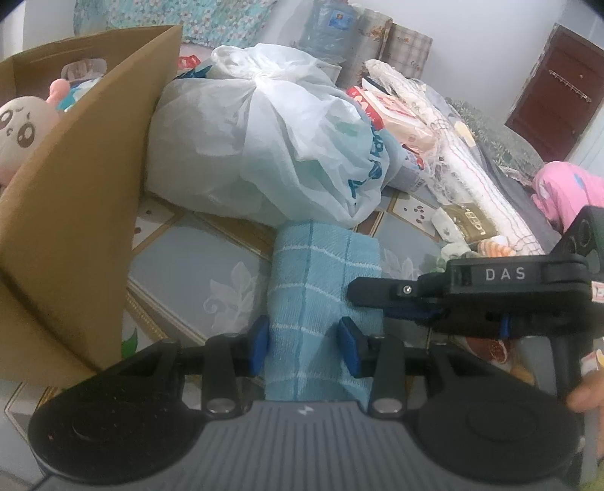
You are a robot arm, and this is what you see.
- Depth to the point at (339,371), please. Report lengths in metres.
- 0.139 m.
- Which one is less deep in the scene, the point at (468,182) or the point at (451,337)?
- The point at (451,337).
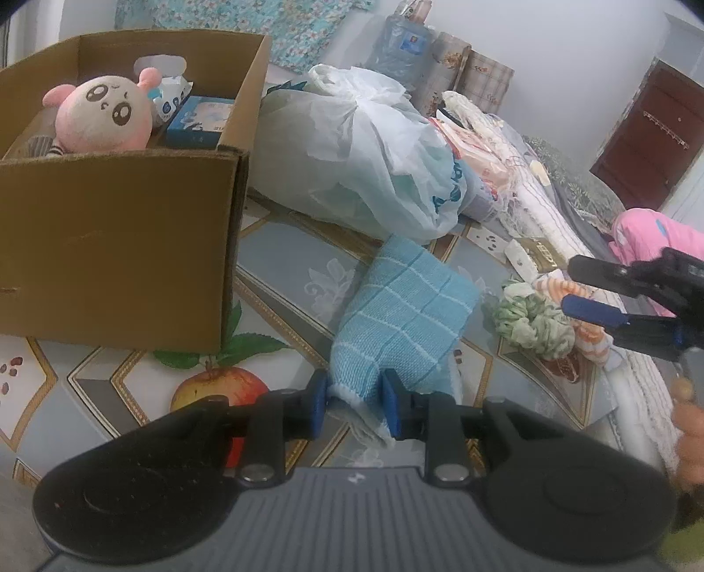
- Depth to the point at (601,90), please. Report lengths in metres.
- 1.550 m.
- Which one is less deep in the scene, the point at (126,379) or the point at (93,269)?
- The point at (93,269).
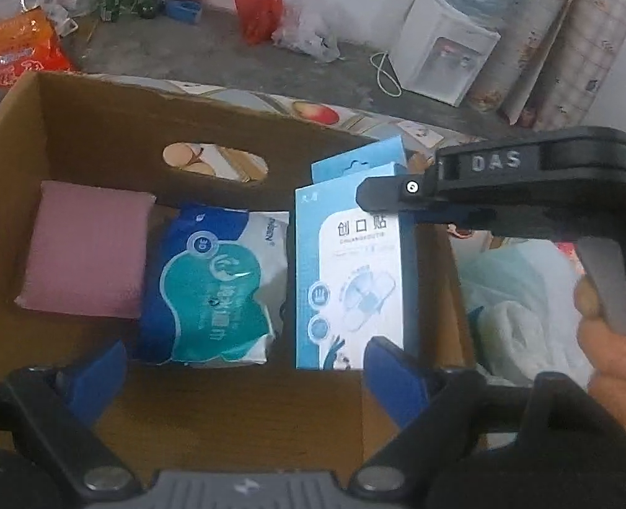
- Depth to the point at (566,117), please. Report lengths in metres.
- 1.667 m.
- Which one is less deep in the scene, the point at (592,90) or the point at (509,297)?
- The point at (509,297).
